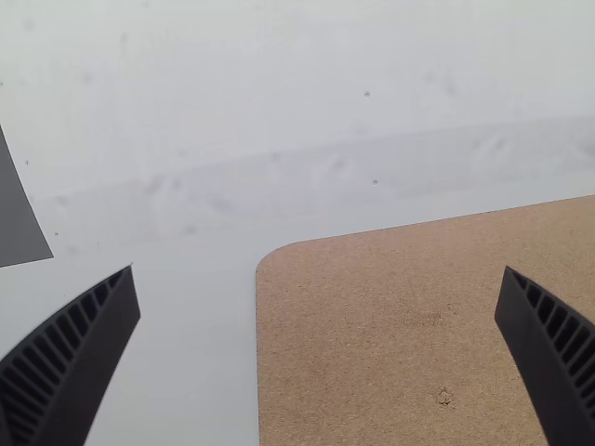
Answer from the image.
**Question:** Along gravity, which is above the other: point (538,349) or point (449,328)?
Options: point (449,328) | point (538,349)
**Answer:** point (538,349)

